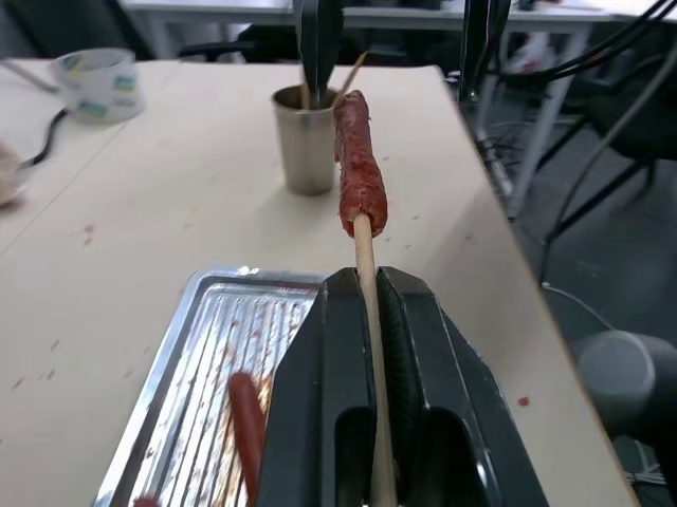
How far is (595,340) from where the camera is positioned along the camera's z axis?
0.401 metres

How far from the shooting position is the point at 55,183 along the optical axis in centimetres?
41.7

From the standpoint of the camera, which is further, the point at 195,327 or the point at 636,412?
the point at 636,412

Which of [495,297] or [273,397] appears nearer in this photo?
[273,397]

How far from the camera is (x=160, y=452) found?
0.688ft

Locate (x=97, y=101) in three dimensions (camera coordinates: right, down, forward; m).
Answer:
(-0.294, -0.188, 0.508)

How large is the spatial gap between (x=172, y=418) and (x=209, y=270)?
10.9cm

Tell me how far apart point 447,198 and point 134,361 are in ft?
0.982

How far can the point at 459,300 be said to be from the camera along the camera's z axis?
30.4 centimetres

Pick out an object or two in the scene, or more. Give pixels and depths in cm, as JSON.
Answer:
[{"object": "wooden skewer", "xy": [368, 264], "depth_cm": 10.3}]

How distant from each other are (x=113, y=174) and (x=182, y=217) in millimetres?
118

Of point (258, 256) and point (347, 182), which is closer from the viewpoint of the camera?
point (347, 182)

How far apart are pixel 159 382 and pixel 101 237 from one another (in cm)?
18.3

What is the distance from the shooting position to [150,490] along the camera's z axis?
0.197 metres

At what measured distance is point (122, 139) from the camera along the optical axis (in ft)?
1.602

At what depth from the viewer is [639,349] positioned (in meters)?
0.367

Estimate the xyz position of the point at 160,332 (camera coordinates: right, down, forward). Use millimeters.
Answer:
(-117, 51, 274)

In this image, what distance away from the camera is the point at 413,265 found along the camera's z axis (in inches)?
13.00
